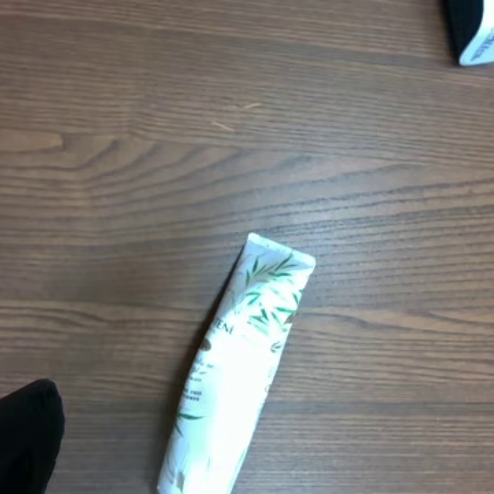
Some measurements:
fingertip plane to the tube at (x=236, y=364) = 159 mm
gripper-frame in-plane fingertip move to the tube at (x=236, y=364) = Left: 36 mm, down: 125 mm
